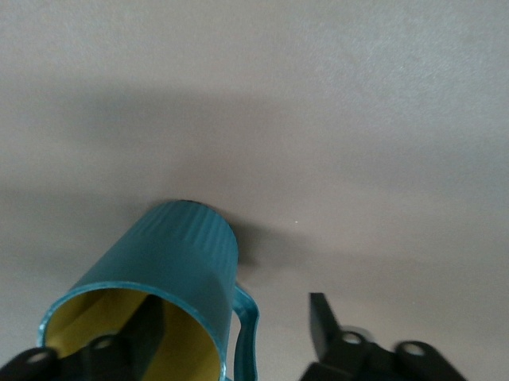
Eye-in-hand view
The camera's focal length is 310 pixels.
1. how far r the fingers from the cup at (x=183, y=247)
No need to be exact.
About 4 cm.
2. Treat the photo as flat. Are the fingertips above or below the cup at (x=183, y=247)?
Below.
